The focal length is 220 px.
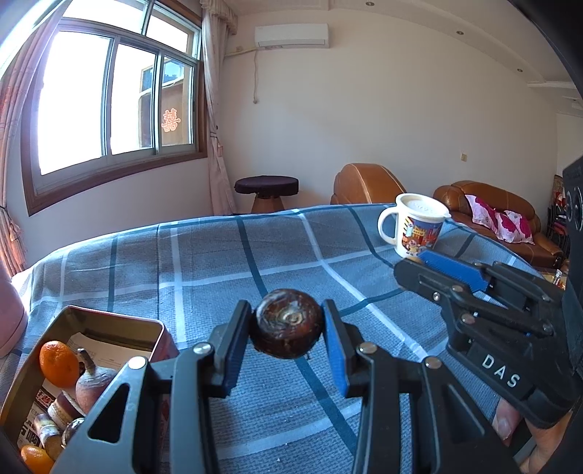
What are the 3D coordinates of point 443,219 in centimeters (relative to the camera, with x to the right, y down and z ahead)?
(25.4, -4.8, 29.0)

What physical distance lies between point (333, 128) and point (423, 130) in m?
1.05

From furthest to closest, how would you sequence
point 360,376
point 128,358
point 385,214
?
point 385,214
point 128,358
point 360,376

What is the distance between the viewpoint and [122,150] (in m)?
1.09

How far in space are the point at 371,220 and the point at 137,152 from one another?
5.115 feet

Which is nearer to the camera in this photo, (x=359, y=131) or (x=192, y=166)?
(x=192, y=166)

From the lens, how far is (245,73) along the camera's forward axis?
1866 mm

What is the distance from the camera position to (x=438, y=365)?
0.197ft

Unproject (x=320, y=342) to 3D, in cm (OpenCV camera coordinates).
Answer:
(3.4, 9.0, 20.1)

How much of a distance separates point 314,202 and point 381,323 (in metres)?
2.32

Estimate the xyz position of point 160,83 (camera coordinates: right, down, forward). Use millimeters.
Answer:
(-974, -1292, 1167)

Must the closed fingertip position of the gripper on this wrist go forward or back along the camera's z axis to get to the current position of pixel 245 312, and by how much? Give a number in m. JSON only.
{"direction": "back", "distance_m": 0.025}

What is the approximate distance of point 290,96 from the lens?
1.96 meters

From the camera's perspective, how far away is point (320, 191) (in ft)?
7.80

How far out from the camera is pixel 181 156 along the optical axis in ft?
5.39

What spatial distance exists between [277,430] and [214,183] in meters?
2.34

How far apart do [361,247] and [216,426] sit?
1.100 feet

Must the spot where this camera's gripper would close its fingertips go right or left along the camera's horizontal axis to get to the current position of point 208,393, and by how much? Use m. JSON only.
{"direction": "left", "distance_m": 0.027}

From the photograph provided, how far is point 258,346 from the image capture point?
104mm

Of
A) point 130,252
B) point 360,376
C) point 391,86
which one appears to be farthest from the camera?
point 391,86

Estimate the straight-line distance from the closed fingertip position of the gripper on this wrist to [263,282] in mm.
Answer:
159

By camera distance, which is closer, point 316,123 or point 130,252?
point 130,252

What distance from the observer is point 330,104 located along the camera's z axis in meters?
1.94

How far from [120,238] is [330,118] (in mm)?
2312

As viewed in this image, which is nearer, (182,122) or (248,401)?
(248,401)

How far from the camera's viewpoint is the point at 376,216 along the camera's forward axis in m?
0.41

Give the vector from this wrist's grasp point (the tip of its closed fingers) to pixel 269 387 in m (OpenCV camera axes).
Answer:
(-0.013, 0.076, 0.025)
